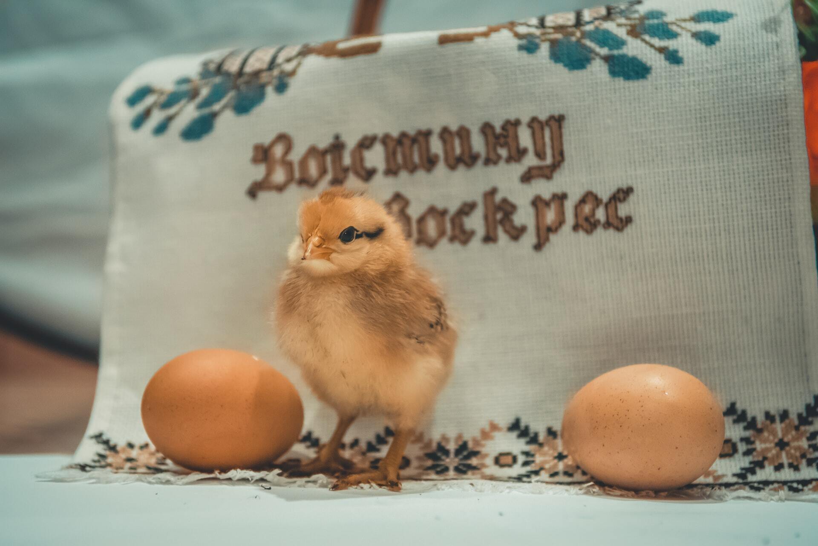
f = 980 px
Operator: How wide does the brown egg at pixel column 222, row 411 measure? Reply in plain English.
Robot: Approximately 0.042 meters.
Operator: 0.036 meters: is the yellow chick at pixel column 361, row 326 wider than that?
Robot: yes
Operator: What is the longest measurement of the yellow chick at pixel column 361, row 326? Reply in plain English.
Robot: About 0.103 meters, I think.
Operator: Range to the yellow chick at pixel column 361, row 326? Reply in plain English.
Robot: It's roughly 0.329 meters from the lens.
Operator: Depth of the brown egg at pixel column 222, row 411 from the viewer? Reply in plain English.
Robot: The brown egg at pixel column 222, row 411 sits about 0.336 meters away.
